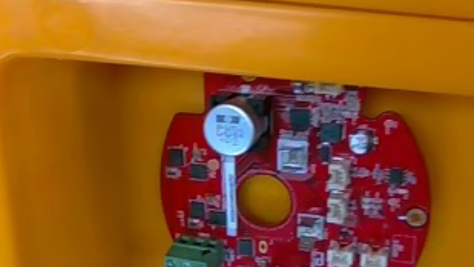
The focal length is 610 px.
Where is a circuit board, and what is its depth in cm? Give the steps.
Pixel: (358, 204)
Edges: (161, 191), (428, 220)
Apparent span = √((428 - 161)² + (220 - 191)²) = 269 px
Real span ≈ 9.1 cm
Distance = focal length · real span / apparent span = 610 · 9.1 / 269 = 20.6 cm
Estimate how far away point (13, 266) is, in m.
0.158
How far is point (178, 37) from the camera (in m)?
0.127
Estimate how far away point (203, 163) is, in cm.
20.2
